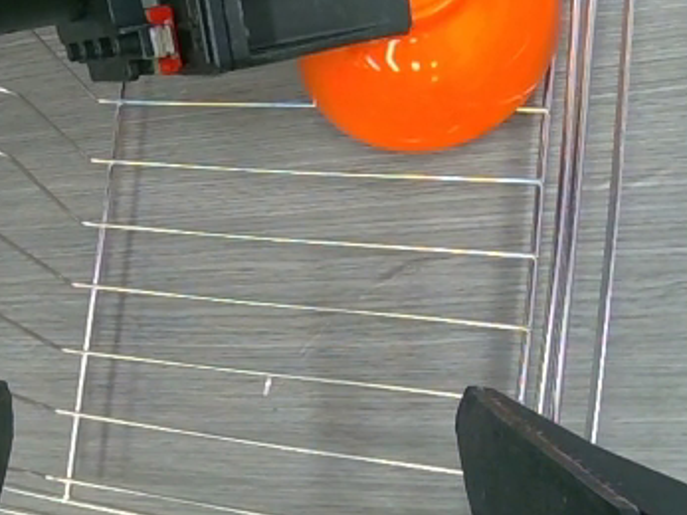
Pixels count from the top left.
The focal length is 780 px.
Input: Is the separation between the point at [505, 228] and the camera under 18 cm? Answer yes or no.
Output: No.
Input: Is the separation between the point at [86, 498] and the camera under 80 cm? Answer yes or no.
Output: Yes.
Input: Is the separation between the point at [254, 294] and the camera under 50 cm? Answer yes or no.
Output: Yes.
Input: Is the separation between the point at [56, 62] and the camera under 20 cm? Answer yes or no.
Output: No.
